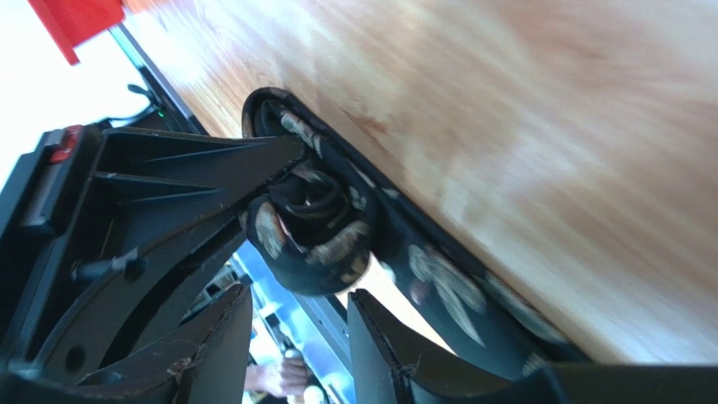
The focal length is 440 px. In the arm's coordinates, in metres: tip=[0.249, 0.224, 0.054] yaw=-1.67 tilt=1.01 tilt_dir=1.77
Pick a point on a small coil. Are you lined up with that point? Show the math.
Small coil: at (308, 228)
Going straight down, the gripper lands at: (320, 277)
Error right in the picture ≈ -0.017 m
Error up in the picture ≈ 0.004 m
Picture right, in the arm's axes = (cos(yaw), sin(yaw)) = (cos(-1.67), sin(-1.67)) = (-0.099, -0.995)
Picture up, in the arm's axes = (-sin(yaw), cos(yaw)) = (0.995, -0.099)
Move = error right × picture right + error up × picture up = -0.017 × (-0.099, -0.995) + 0.004 × (0.995, -0.099) = (0.006, 0.017) m
New position = tip + move = (0.249, 0.224) + (0.006, 0.017) = (0.255, 0.241) m
Distance to move = √(0.006² + 0.017²) = 0.018 m
Lined up (within 0.02 m)? 0.018 < 0.02, so yes
